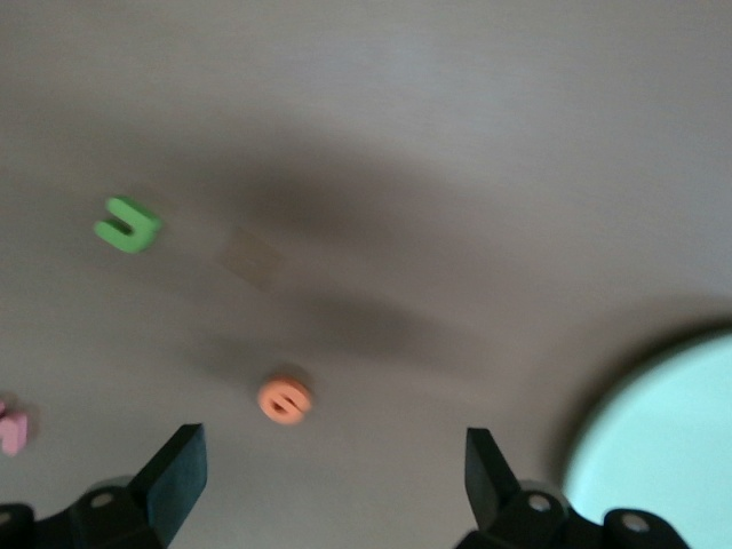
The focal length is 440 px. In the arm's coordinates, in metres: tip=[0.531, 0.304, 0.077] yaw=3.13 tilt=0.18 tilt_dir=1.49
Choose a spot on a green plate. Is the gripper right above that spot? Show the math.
Green plate: pixel (663, 424)
Spot straight below the gripper: (349, 340)
Error right in the image: about 0.179 m
Error up in the image: about -0.049 m
Image right, in the arm's axes = (cos(yaw), sin(yaw)) = (cos(3.13), sin(3.13)) = (-1.000, 0.012)
Image up, in the arm's axes = (-sin(yaw), cos(yaw)) = (-0.012, -1.000)
Move = error right * image right + error up * image up = 0.179 * (-1.000, 0.012) + (-0.049) * (-0.012, -1.000) = (-0.178, 0.051) m
Goal = tip + move = (0.531, 0.304) + (-0.178, 0.051) = (0.353, 0.355) m
Distance to move = sqrt((-0.178)^2 + 0.051^2) = 0.185 m
Lined up (within 0.02 m)? 0.185 >= 0.02, so no
